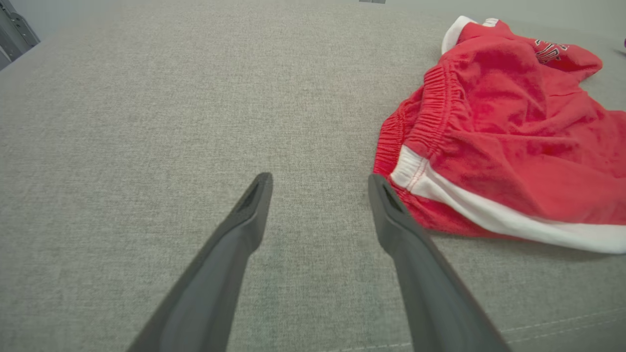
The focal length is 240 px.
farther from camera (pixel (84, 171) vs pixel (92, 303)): Pixel (84, 171)
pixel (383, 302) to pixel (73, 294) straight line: 16.4 centimeters
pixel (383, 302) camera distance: 12.8 centimeters
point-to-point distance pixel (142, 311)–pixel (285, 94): 17.1 centimeters
